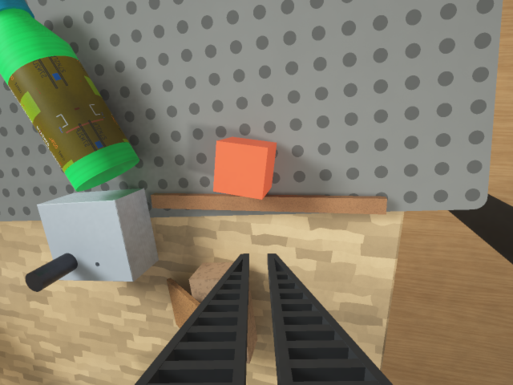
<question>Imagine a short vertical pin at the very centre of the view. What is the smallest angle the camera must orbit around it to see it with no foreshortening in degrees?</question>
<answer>Approximately 70°.</answer>
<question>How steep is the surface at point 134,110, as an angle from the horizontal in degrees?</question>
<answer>Approximately 0°.</answer>
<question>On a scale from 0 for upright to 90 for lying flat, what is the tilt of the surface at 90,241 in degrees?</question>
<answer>Approximately 90°.</answer>
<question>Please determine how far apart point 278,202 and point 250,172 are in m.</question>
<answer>Approximately 0.043 m.</answer>
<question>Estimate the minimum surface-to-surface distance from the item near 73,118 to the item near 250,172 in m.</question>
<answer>Approximately 0.070 m.</answer>
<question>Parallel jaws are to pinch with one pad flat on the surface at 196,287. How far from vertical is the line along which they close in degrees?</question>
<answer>Approximately 0°.</answer>
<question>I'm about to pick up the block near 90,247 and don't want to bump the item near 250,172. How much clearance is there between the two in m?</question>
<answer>Approximately 0.079 m.</answer>
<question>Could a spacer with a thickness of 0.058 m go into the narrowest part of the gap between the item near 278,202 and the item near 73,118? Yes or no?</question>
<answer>No.</answer>
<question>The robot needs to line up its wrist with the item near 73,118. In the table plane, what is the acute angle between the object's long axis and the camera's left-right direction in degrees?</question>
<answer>Approximately 60°.</answer>
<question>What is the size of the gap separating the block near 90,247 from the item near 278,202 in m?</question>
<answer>Approximately 0.009 m.</answer>
